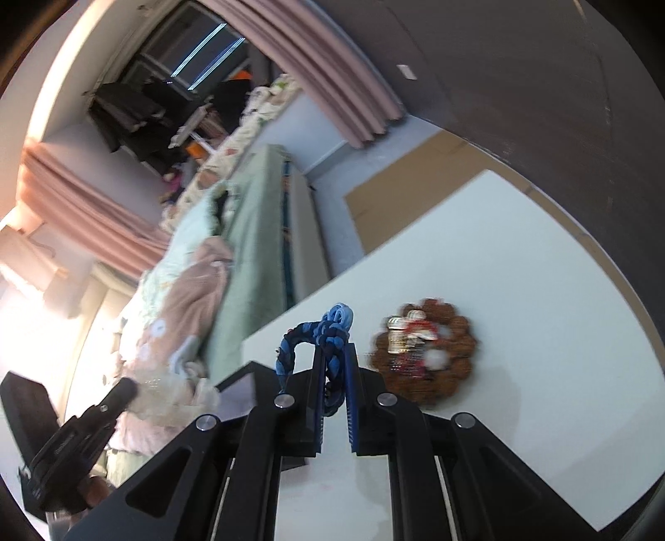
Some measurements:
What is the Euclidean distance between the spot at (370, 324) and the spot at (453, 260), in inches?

4.2 in

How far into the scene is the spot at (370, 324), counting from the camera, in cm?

26.3 cm

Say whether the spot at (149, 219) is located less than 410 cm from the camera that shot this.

yep

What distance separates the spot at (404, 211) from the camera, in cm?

98.9 cm

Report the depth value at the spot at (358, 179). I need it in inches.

53.5 in

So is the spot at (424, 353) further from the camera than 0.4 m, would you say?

nope

